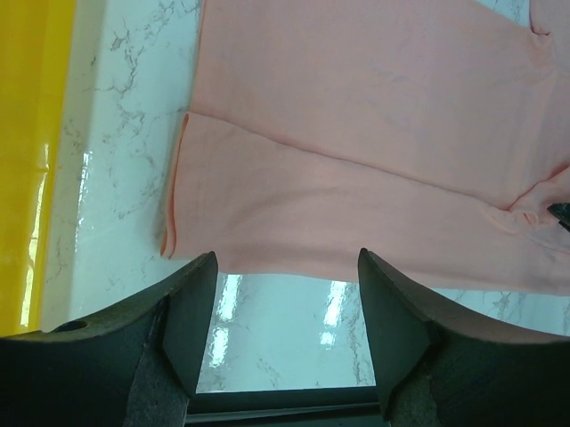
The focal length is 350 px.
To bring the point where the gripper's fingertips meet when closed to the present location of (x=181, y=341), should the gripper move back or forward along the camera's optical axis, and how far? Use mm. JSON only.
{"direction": "back", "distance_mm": 49}

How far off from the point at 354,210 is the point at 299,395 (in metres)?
0.203

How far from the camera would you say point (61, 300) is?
0.261m

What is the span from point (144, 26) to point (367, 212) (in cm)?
25.8

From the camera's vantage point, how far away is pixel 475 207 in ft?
1.416

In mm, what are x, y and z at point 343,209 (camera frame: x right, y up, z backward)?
(54, 5, -353)

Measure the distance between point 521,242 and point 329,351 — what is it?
1.047 ft

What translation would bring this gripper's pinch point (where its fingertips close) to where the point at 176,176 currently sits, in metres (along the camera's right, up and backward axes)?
(-0.090, 0.050, -0.134)

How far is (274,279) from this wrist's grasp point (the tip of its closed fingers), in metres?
0.189

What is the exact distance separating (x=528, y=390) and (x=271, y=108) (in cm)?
29.0

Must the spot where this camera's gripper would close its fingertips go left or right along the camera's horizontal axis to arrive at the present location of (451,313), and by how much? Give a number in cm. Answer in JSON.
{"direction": "right", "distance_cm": 3.9}

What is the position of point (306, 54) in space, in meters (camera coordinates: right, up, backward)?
(0.015, 0.145, -0.315)

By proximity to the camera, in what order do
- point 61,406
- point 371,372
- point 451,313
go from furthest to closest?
point 371,372 → point 451,313 → point 61,406

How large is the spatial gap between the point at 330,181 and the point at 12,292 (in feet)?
0.876

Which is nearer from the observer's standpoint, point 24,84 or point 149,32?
point 24,84

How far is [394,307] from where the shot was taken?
0.096m

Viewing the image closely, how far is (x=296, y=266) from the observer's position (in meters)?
0.340

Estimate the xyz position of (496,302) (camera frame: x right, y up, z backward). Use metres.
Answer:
(0.285, -0.120, -0.477)

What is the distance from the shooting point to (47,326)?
26.0 cm

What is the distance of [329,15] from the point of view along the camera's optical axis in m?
0.319

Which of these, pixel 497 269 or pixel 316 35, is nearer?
pixel 316 35

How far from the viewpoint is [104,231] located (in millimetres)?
267

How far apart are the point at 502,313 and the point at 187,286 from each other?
1.699 ft

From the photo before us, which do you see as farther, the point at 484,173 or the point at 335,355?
the point at 484,173

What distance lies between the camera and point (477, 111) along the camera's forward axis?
0.411 metres

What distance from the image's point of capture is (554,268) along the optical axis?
1.713ft

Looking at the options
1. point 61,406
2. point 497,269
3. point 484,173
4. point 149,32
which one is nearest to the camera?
point 61,406
